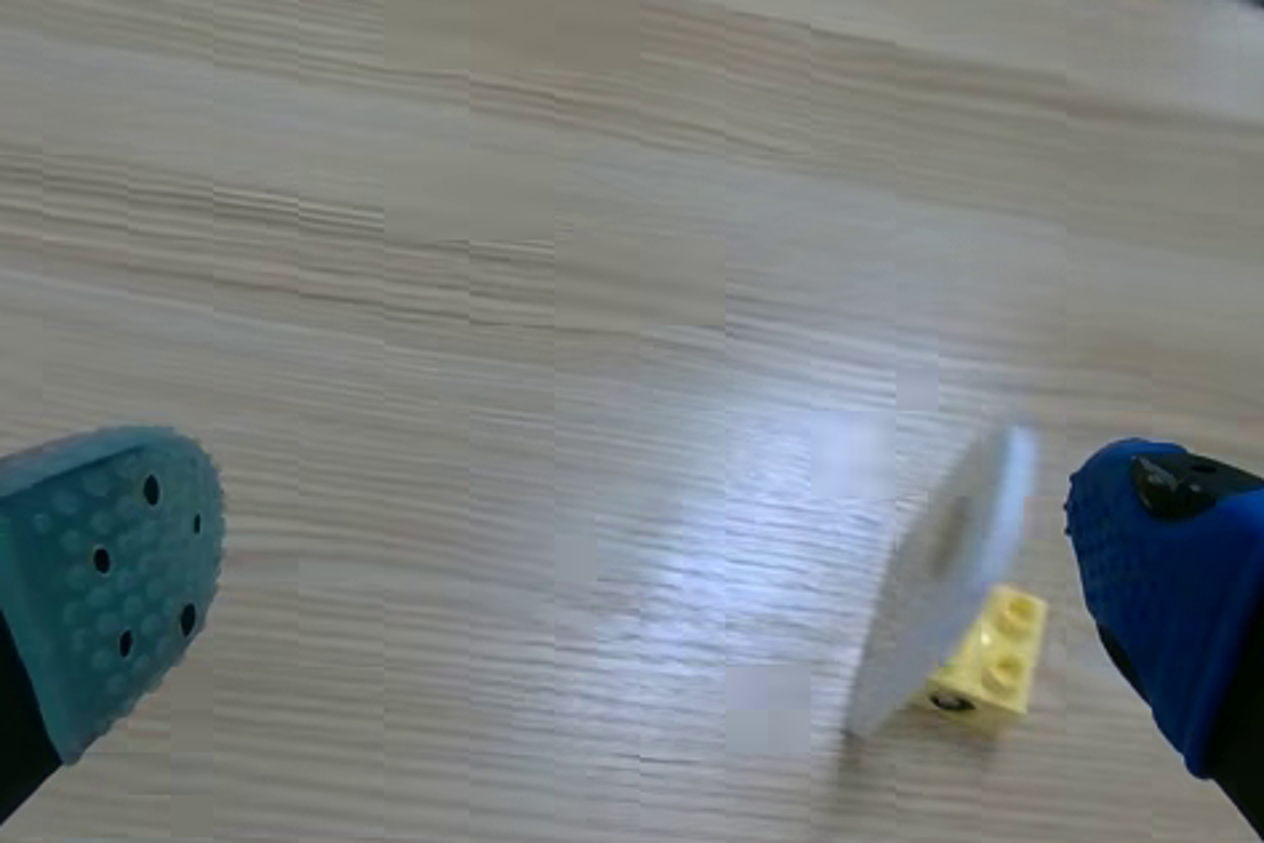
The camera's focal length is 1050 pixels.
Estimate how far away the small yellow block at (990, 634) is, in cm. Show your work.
Physical span ≈ 3.2 cm
Edge pixels: (974, 707), (1002, 585)
Span in the image = sqrt((1002 - 974)^2 + (707 - 585)^2) = 125 px
Depth = focal length * physical span / span in the image = 1050 * 3.2 / 125 = 26.9 cm
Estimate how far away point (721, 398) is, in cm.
31.1
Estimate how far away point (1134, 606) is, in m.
0.101
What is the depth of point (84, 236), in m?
0.300
